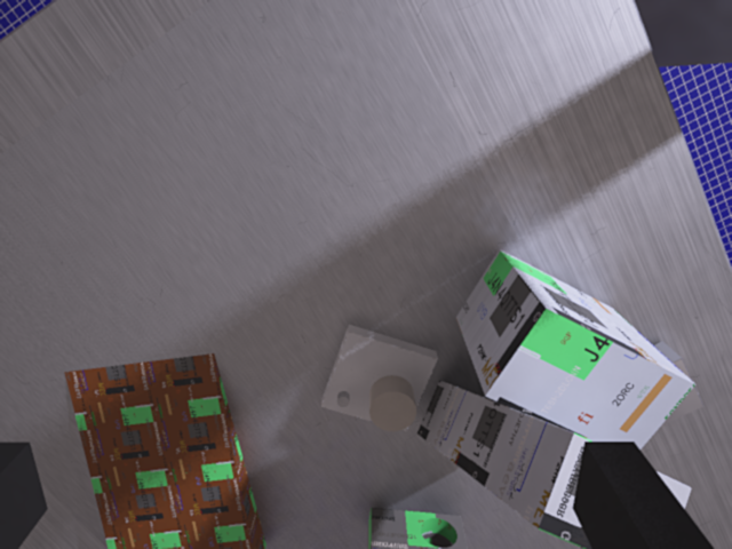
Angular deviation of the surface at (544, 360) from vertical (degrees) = 90
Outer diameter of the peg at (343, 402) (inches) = 0.4
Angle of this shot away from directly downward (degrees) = 20
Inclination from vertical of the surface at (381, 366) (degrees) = 90
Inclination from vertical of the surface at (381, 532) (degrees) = 0
